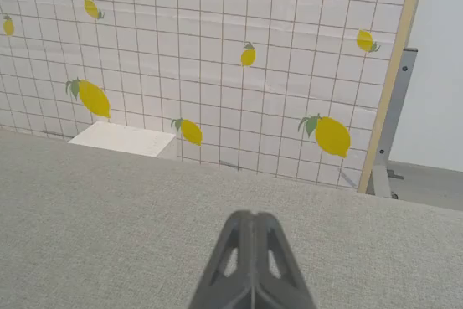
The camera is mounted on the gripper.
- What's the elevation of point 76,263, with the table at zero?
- 0.000 meters
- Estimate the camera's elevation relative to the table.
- 0.223 meters
